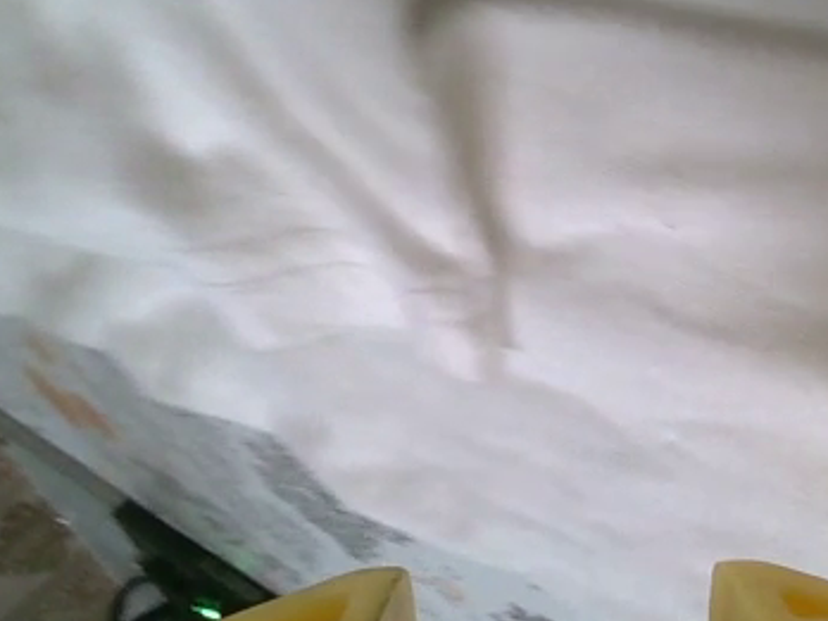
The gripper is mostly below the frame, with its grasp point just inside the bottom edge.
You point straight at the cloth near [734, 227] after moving 2 centimetres right and 3 centimetres up.
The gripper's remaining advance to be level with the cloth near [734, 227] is 3 centimetres.
